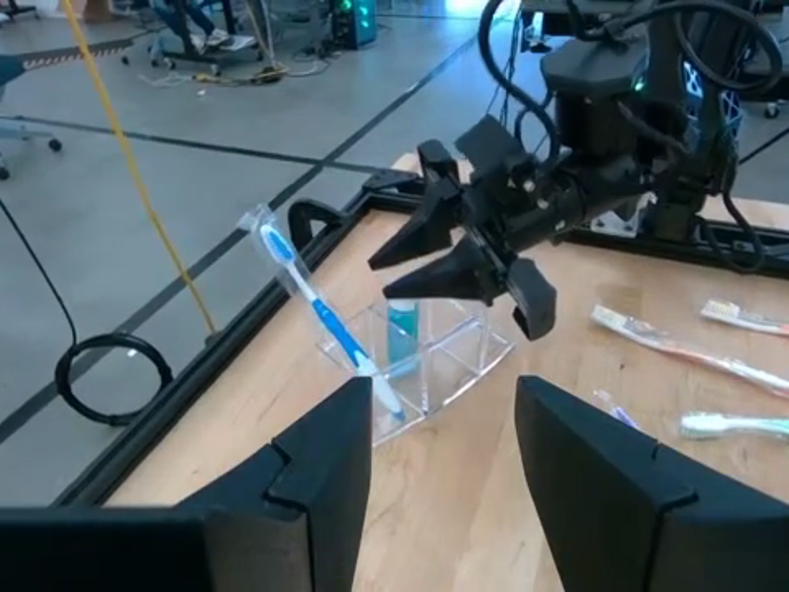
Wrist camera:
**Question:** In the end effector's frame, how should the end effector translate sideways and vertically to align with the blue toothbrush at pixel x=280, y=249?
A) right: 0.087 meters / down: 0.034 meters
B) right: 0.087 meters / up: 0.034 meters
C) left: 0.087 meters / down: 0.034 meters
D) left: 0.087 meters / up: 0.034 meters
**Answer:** C

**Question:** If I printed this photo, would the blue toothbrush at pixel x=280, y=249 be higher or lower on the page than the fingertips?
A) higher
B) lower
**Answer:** A

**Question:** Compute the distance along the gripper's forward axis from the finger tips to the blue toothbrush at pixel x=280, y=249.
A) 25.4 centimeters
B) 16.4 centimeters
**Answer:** A

